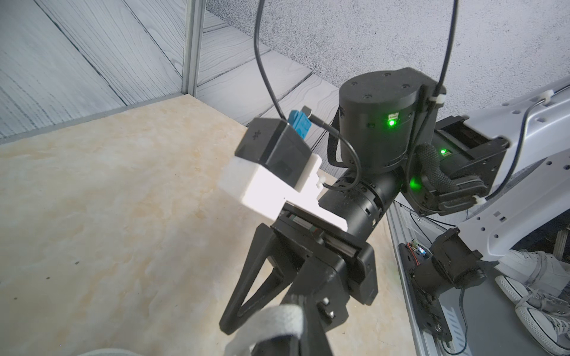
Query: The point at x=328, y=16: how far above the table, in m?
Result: approximately 0.322 metres
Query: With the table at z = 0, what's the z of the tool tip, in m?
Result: approximately 0.195 metres
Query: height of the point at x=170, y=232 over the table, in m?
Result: approximately 0.000 metres
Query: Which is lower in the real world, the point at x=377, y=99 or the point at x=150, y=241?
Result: the point at x=150, y=241
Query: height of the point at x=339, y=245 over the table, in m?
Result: approximately 0.191 metres
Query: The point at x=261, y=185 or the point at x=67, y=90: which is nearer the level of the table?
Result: the point at x=67, y=90
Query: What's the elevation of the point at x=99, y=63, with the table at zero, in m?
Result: approximately 0.075 metres
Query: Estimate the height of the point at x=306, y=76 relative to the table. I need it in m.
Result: approximately 0.185 metres
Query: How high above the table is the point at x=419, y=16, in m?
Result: approximately 0.407 metres
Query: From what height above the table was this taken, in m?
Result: approximately 0.286 metres
